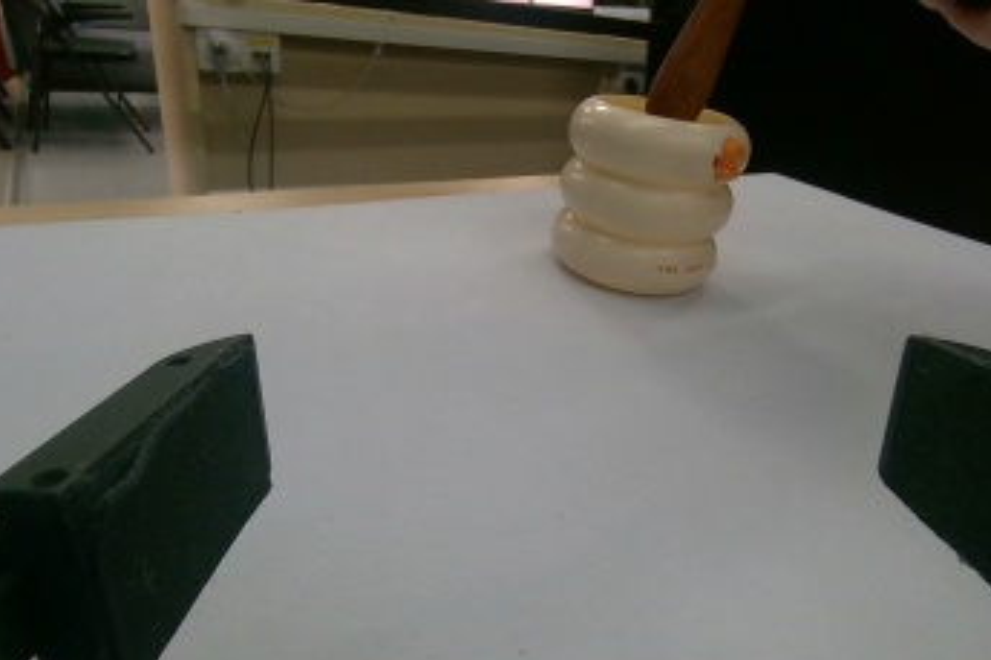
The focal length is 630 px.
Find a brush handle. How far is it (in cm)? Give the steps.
Position in the image: (687, 76)
Edges: (671, 47), (719, 67)
Apparent size = sqrt((719 - 671)^2 + (67 - 47)^2) = 52 px
Real size: about 2.8 cm
Distance = focal length * real size / apparent size = 630 * 2.8 / 52 = 33.9 cm
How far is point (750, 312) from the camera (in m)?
0.375
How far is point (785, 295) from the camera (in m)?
0.407
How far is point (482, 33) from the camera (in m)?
1.582
